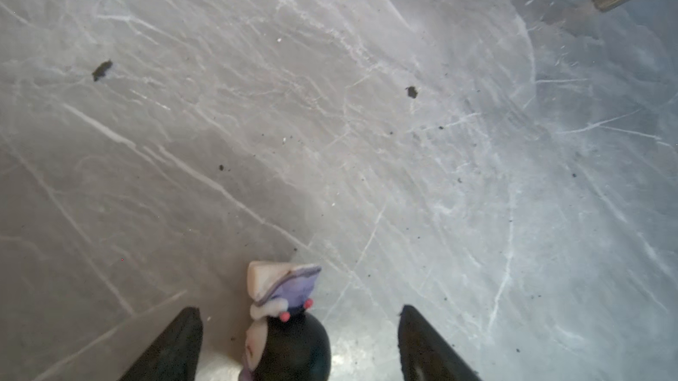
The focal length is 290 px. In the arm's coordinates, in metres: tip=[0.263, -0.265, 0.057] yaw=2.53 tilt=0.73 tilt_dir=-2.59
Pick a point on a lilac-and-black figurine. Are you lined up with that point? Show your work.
Lilac-and-black figurine: pixel (285, 372)
Where the gripper would land if lowered straight down: (282, 310)
Offset right in the image ≈ -0.001 m
Offset up in the image ≈ -0.018 m
Image right, in the arm's axes = (cos(yaw), sin(yaw)) = (cos(2.53), sin(2.53)) = (-0.819, 0.574)
Image up, in the arm's axes = (-sin(yaw), cos(yaw)) = (-0.574, -0.819)
Move = offset right · image right + offset up · image up = -0.001 · (-0.819, 0.574) + (-0.018) · (-0.574, -0.819) = (0.011, 0.014) m
Target = tip + move = (0.263, -0.265) + (0.011, 0.014) = (0.274, -0.251) m
Length of the move = √(0.011² + 0.014²) = 0.018 m
Lined up (within 0.02 m)? 0.018 < 0.02, so yes
